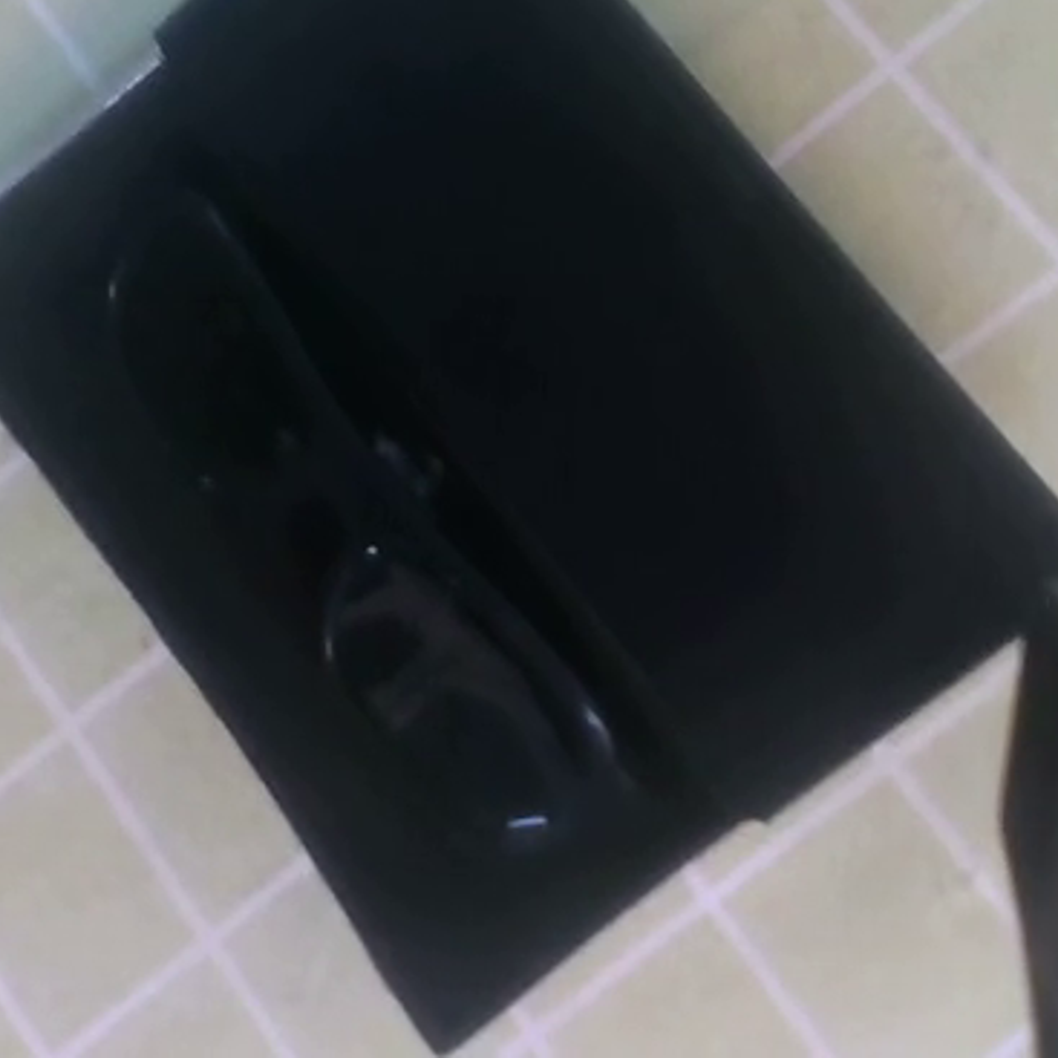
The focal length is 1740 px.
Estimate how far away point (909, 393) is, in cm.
27.2
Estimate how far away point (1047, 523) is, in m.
0.264
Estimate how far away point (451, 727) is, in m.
0.290
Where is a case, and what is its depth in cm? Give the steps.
Position in the image: (727, 338)
Opposite edges: (147, 75), (778, 811)
Apparent size = √((778 − 147)² + (811 − 75)²) = 969 px
Physical size ≈ 16.7 cm
Distance = focal length × physical size / apparent size = 1740 × 16.7 / 969 = 30.0 cm
